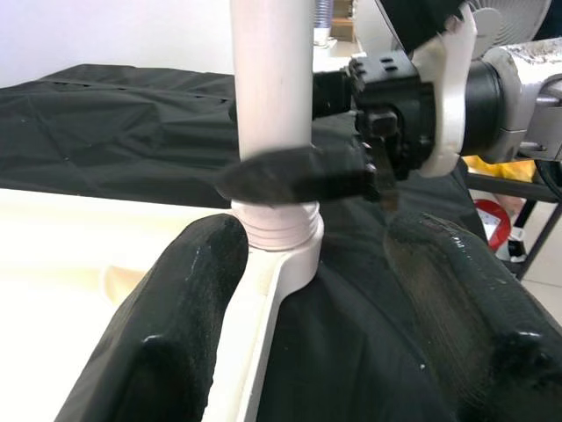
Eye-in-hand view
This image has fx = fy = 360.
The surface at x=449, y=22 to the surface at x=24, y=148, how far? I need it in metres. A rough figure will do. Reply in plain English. The straight-line distance between the surface at x=449, y=22 and the surface at x=24, y=148 is 0.39 m.
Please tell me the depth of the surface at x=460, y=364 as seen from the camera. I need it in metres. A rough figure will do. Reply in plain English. The surface at x=460, y=364 is at a depth of 0.06 m.
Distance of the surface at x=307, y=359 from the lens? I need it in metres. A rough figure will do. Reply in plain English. The estimated depth of the surface at x=307, y=359 from the camera is 0.19 m.
